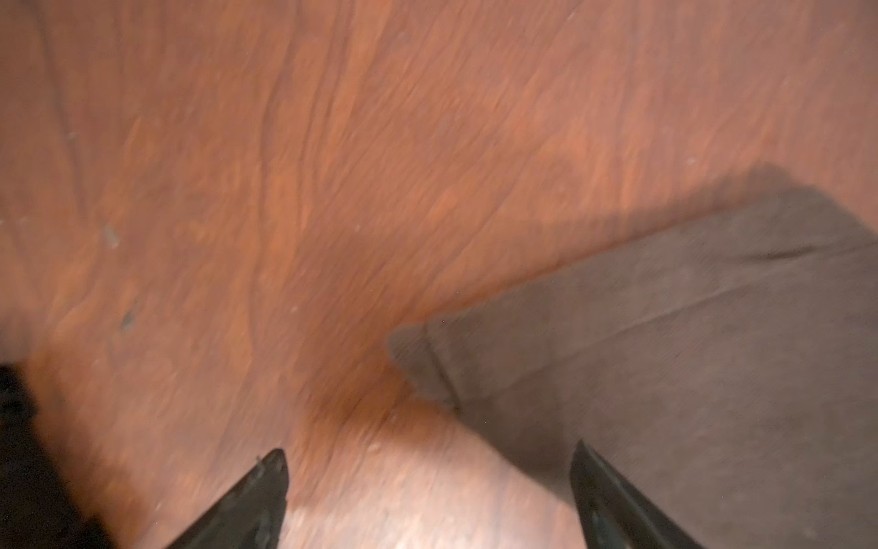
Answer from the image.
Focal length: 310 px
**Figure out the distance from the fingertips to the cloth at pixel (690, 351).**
roughly 10.9 cm

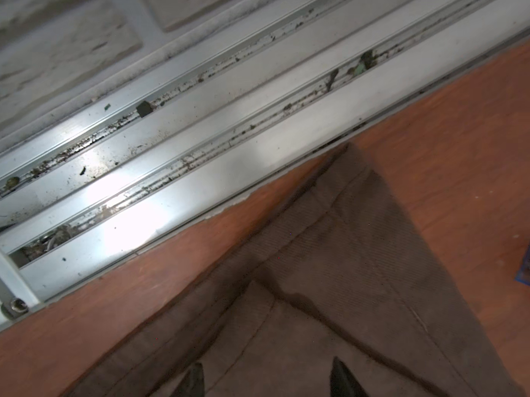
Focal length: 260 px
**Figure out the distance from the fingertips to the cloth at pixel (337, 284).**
roughly 5.9 cm

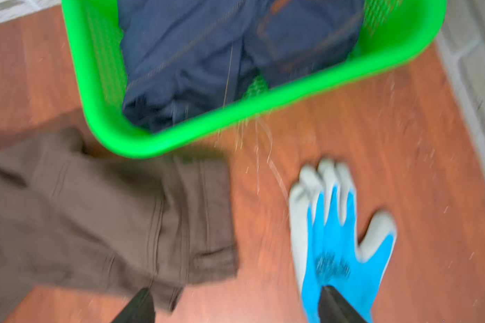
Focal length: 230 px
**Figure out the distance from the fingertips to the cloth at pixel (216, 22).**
roughly 30.5 cm

